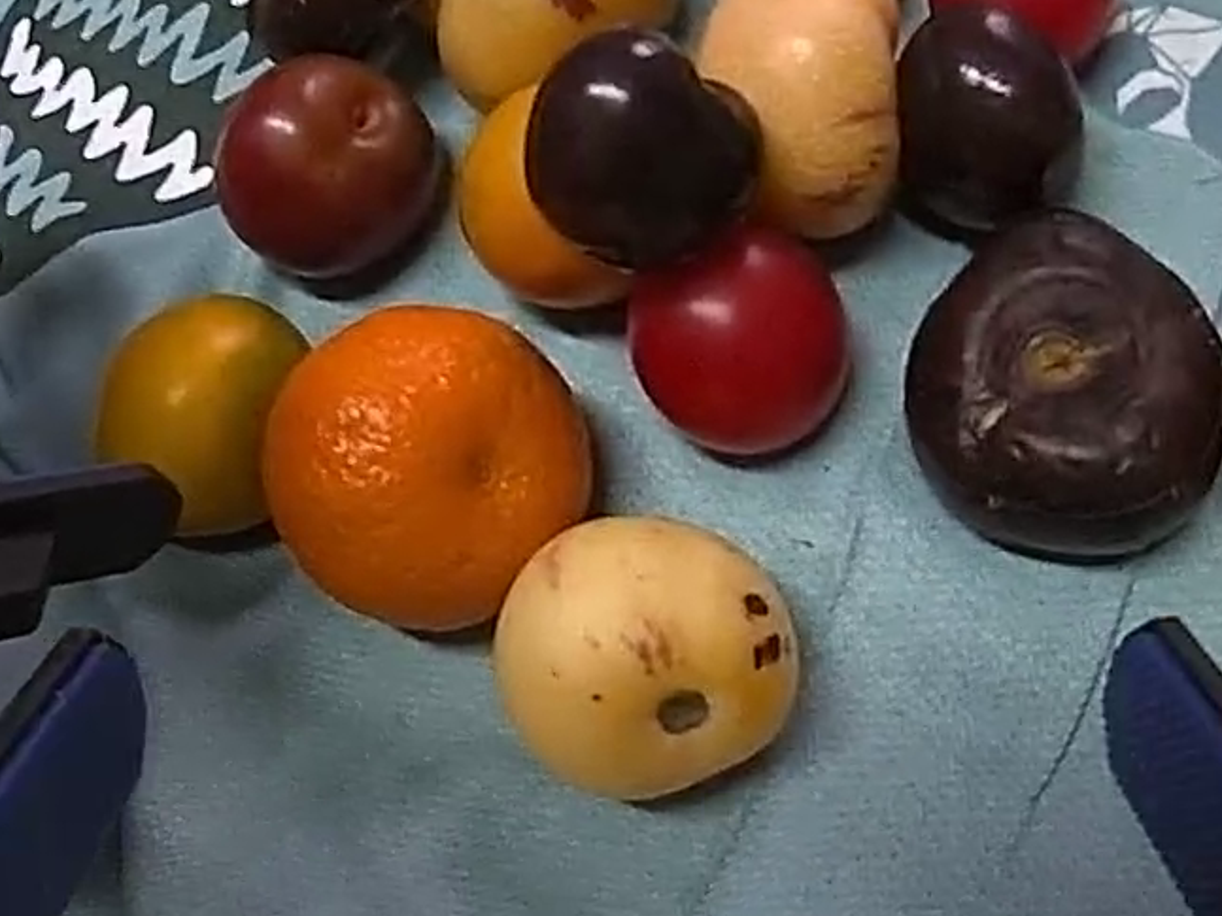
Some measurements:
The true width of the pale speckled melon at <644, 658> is 3.7 cm.
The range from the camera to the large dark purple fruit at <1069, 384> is 14.3 cm.
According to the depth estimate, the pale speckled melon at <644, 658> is 13.2 cm from the camera.
